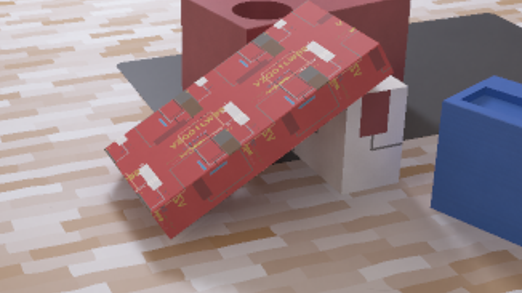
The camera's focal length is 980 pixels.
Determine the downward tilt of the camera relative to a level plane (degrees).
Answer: Approximately 26°
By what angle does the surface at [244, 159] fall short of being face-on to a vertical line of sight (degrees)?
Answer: Approximately 90°
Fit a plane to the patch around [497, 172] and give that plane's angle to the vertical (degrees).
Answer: Approximately 0°
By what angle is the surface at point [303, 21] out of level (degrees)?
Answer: Approximately 30°
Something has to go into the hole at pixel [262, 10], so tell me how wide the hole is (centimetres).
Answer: Approximately 4 centimeters
